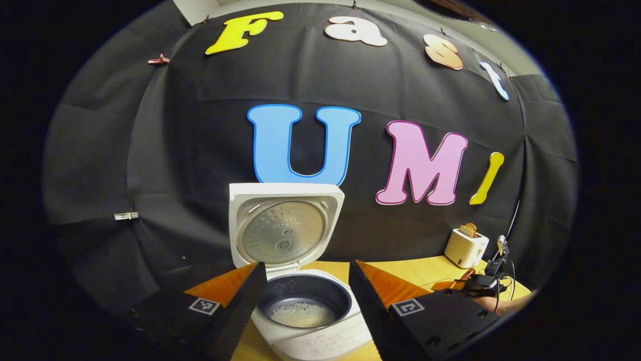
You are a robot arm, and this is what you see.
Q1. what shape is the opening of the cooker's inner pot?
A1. the opening of the inner pot is round.

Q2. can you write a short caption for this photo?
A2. a gripper reaches toward an open white rice cooker in front of a black backdrop with colorful letters.

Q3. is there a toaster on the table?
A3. yes, there's a small white toaster on the right side of the table.

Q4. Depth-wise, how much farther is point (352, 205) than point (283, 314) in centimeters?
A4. Point (352, 205) sits 25.7 centimetres further back.

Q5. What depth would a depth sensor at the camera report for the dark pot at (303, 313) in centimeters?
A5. I'd estimate 35.1 centimetres.

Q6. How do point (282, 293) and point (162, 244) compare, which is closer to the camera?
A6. That would be point (282, 293).

